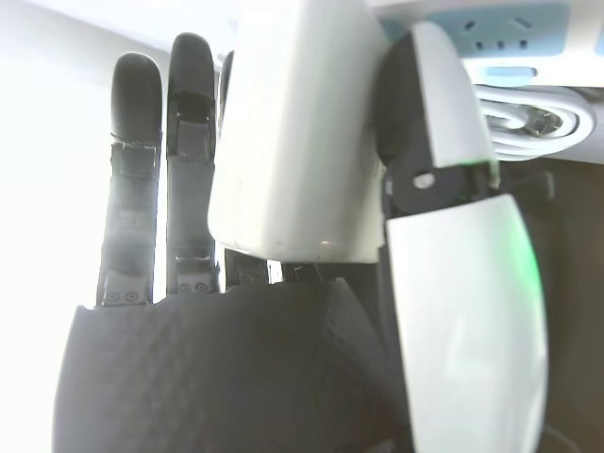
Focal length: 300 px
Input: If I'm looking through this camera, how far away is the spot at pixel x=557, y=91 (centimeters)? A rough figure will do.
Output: roughly 17 cm
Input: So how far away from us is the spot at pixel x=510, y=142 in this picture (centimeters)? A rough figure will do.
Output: roughly 20 cm
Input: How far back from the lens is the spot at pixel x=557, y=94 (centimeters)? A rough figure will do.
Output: roughly 17 cm
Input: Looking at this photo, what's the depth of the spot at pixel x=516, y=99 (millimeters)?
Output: roughly 170 mm
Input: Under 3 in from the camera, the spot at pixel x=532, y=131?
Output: no
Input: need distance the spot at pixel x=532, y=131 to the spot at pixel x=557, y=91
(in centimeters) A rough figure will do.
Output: roughly 4 cm
